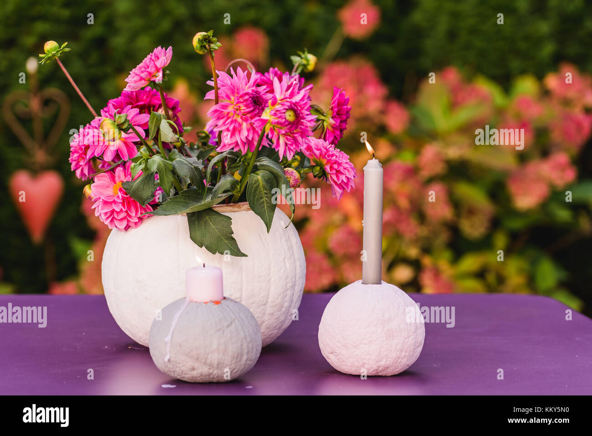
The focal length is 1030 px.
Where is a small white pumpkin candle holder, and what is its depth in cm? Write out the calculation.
Position in the image: (372, 305)
Endpoints: (368, 143), (370, 374)
Span in pixels = √((370 − 368)² + (374 − 143)²) = 231 px
True span ≈ 24.8 cm
Depth = focal length × true span / span in pixels = 1030 × 24.8 / 231 = 110.6 cm
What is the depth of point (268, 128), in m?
1.095
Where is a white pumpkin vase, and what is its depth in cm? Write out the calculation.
Position in the image: (173, 254)
Endpoints: (102, 274), (304, 266)
Span in pixels = √((304 − 102)² + (274 − 266)²) = 202 px
True span ≈ 23.0 cm
Depth = focal length × true span / span in pixels = 1030 × 23.0 / 202 = 117.3 cm
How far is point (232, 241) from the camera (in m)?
1.138
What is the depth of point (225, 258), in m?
1.156
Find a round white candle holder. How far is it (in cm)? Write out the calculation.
Position in the image: (205, 332)
Endpoints: (203, 264), (206, 381)
Span in pixels = √((206 − 203)² + (381 − 264)²) = 117 px
True span ≈ 12.1 cm
Depth = focal length × true span / span in pixels = 1030 × 12.1 / 117 = 106.5 cm
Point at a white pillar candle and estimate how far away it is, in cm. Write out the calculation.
Position in the image: (372, 221)
Endpoints: (371, 147), (372, 283)
Span in pixels = √((372 − 371)² + (283 − 147)²) = 136 px
True span ≈ 15.0 cm
Depth = focal length × true span / span in pixels = 1030 × 15.0 / 136 = 113.6 cm
